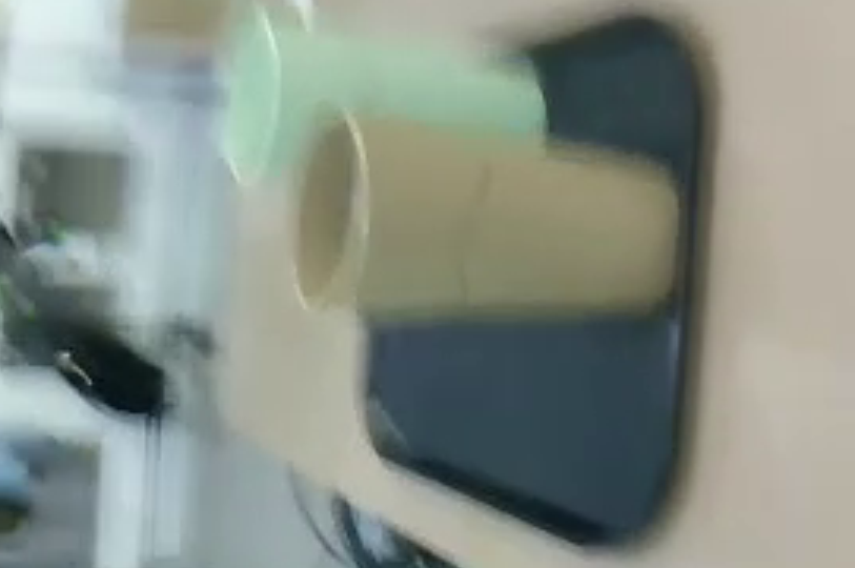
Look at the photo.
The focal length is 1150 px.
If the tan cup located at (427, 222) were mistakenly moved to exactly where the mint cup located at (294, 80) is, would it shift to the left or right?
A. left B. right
A

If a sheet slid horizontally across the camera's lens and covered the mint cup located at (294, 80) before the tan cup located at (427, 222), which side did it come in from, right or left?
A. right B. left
B

